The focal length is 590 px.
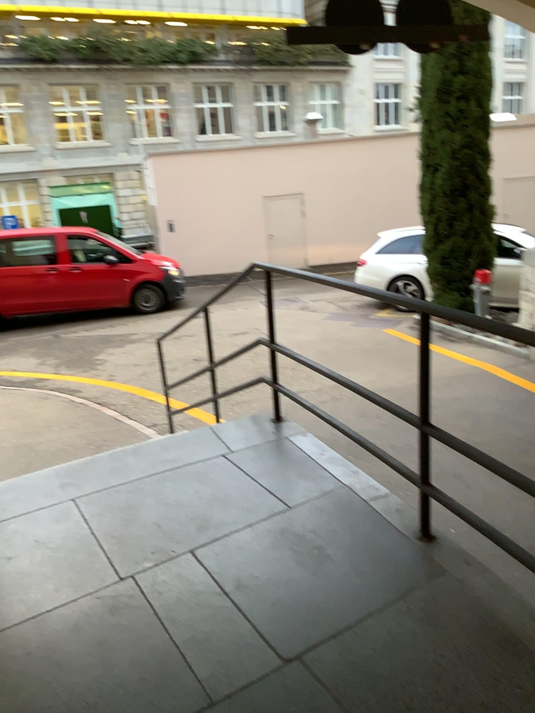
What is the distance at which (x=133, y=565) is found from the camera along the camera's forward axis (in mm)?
2260

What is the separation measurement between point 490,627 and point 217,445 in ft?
5.65

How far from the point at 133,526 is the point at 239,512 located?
46cm

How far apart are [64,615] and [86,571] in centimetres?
24

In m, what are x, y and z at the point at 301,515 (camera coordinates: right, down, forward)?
(0.15, 0.71, 2.52)

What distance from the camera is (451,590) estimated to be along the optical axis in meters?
1.99

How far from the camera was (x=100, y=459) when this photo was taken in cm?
313

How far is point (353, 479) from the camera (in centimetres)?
275

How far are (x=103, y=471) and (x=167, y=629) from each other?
1.25 m

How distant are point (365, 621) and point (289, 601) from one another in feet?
0.86

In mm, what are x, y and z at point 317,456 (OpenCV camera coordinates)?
(260, 547, 2984)

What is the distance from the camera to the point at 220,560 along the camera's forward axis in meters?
2.25

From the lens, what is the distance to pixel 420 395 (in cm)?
213

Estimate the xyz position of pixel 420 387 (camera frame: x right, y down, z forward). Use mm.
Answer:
(560, 139, 2139)

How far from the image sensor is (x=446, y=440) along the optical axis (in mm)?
2096

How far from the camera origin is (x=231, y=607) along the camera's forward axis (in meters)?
2.00

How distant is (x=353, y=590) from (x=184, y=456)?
1.34m

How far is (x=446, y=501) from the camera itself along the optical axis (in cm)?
211
